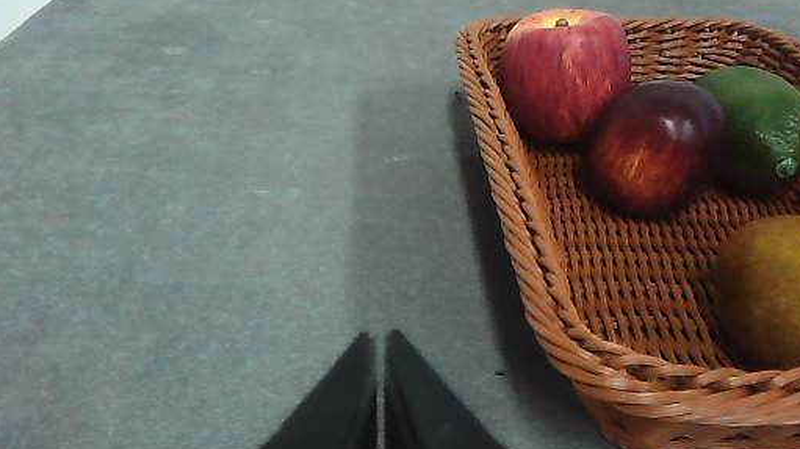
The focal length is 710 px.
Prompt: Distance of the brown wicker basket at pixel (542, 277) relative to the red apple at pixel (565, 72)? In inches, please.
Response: That's roughly 6.5 in.

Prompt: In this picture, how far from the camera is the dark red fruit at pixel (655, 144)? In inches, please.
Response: 12.3 in, roughly.

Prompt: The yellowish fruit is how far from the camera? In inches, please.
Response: Somewhere near 9.4 in.

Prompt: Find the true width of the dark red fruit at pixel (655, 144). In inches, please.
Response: Looks like 2.2 in.

